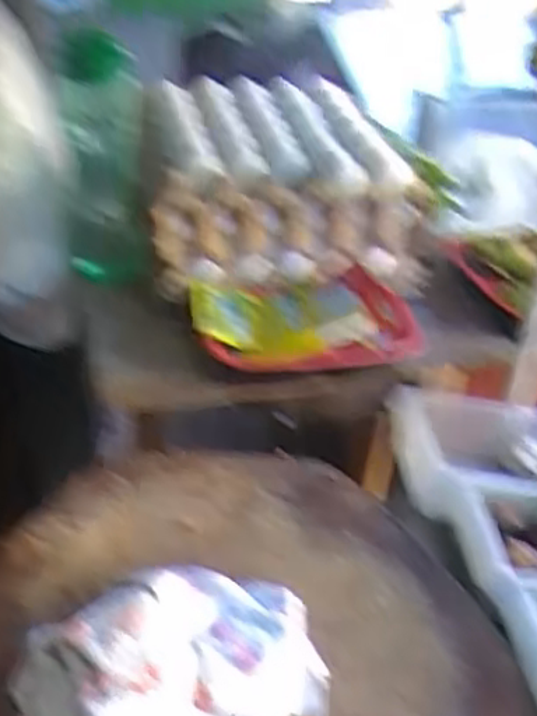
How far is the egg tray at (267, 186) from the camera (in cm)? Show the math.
Edges: (152, 188), (422, 188)
Actual span ~ 31.0 cm
Span in the image = 422 - 152 = 270 px
Focal length ~ 880 px
Depth = focal length * actual span / span in the image = 880 * 31.0 / 270 = 101.0 cm
